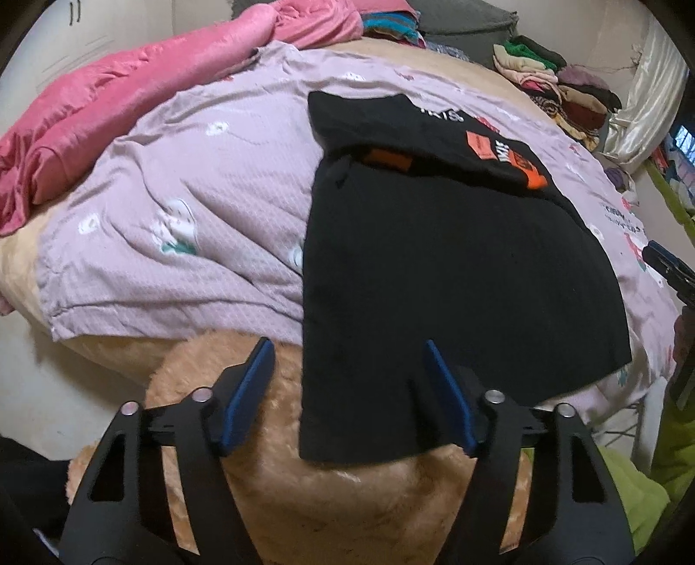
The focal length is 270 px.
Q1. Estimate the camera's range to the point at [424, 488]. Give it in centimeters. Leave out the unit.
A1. 9.1

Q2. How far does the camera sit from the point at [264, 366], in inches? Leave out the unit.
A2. 4.0

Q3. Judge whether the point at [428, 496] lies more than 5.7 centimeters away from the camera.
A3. Yes

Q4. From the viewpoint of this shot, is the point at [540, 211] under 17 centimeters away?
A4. No

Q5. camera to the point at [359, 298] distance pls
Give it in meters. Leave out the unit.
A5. 0.157

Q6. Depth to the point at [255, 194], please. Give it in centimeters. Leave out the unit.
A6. 21.2

